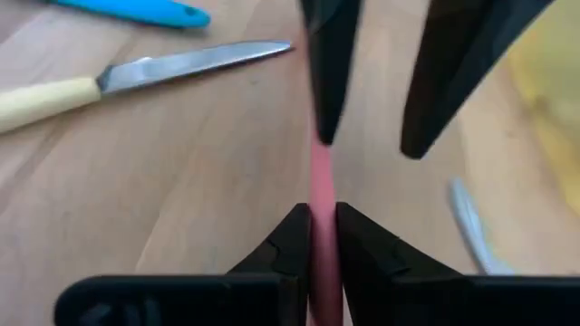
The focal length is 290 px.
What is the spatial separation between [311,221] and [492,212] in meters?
0.098

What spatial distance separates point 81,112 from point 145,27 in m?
0.056

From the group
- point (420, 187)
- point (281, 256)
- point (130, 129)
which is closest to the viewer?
point (281, 256)

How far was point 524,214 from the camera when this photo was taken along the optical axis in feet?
0.459

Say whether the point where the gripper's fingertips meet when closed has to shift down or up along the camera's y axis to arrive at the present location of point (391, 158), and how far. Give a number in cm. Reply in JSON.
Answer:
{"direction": "up", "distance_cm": 2.1}

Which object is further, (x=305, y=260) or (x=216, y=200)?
(x=216, y=200)

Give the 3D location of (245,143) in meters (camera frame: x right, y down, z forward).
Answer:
(-0.020, -0.008, 0.122)

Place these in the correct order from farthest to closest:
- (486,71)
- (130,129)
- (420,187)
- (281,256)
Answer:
(420,187) → (130,129) → (486,71) → (281,256)

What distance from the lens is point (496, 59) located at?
0.085 m

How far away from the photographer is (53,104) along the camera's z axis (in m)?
0.108

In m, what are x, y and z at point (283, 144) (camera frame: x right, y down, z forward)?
(-0.004, -0.008, 0.126)

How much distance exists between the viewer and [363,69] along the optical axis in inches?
6.53

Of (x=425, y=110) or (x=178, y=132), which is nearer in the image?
(x=425, y=110)

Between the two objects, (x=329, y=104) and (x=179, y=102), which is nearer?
(x=329, y=104)

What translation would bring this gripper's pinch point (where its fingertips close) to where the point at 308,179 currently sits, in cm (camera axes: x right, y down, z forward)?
(-0.4, -1.2, 1.1)

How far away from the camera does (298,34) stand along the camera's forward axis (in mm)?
167

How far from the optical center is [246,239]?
0.101m

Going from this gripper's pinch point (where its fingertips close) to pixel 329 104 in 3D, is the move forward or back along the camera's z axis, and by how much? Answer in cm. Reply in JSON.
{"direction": "back", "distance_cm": 2.0}

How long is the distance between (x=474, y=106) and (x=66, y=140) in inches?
8.04

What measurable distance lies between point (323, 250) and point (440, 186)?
0.264 ft

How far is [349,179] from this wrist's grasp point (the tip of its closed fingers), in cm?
2.4

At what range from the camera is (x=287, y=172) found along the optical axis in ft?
0.393

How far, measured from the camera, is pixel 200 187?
107 mm

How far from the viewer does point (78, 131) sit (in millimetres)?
107

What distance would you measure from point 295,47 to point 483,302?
0.151m

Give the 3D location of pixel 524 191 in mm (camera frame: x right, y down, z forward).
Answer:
(118, 14, 148)

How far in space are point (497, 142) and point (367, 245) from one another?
0.137 m
